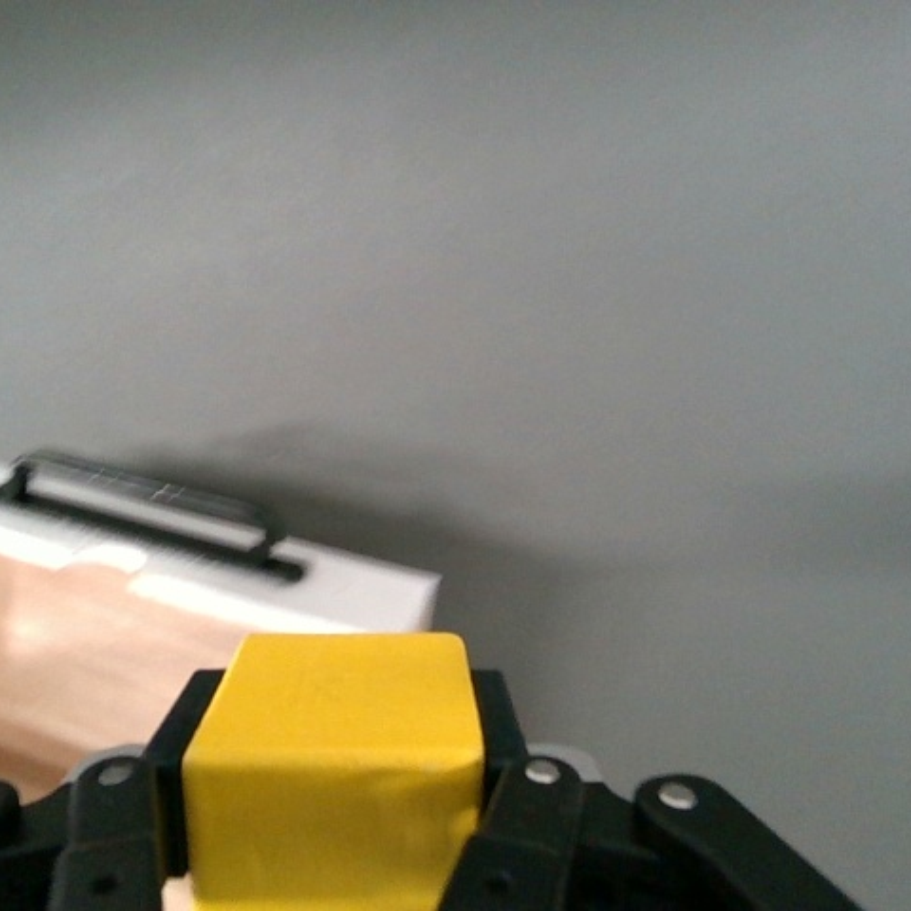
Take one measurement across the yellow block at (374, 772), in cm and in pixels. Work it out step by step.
Real size ≈ 4.8 cm
Endpoints: (183, 772), (481, 772)
Size in pixels = 481 - 183 = 298 px
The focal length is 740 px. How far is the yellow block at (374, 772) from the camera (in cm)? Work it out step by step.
Distance = focal length * real size / size in pixels = 740 * 4.8 / 298 = 11.9 cm
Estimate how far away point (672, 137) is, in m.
0.403
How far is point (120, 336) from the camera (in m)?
0.530
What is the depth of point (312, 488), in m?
0.527
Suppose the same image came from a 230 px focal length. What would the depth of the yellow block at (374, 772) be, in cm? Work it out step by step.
Distance = focal length * real size / size in pixels = 230 * 4.8 / 298 = 3.7 cm
